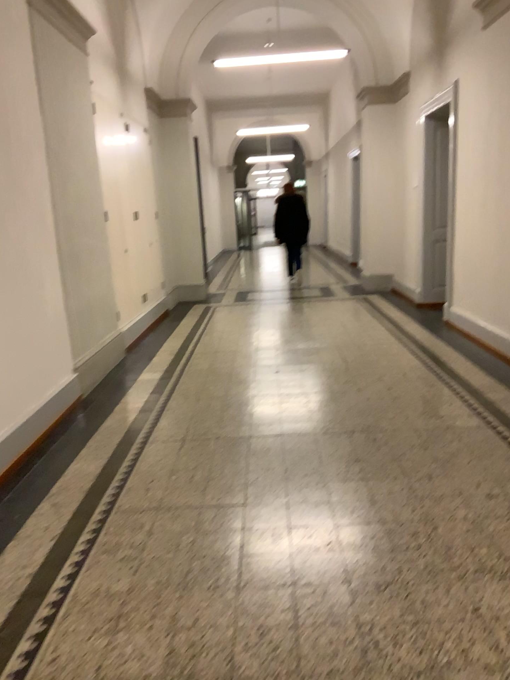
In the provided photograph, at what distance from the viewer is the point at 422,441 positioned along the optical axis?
3.22 meters

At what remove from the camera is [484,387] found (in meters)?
4.02

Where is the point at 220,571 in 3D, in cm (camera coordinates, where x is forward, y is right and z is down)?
(216, -13, 88)

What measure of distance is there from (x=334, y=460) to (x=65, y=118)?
3.17 m

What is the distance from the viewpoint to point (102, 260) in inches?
196

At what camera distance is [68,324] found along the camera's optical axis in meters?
4.38

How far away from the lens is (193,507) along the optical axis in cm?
264

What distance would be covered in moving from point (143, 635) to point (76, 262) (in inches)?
128

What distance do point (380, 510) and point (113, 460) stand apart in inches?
59.4

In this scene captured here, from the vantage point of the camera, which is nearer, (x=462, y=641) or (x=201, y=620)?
(x=462, y=641)

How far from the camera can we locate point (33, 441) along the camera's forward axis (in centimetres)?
329

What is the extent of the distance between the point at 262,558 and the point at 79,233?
3.21 m

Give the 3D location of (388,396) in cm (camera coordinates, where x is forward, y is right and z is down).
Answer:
(399, 94, 39)

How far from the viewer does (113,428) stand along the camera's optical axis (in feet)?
12.1

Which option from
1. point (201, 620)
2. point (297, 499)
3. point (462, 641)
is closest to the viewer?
point (462, 641)

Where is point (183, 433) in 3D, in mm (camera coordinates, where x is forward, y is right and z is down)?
(3528, -447, 579)

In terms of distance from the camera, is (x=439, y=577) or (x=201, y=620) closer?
(x=201, y=620)

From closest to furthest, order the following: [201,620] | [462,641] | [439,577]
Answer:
[462,641], [201,620], [439,577]

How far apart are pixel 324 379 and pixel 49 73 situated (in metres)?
3.00

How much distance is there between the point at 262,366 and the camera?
4.89m

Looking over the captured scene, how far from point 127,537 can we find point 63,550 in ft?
0.85

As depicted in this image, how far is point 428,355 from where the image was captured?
4.86m
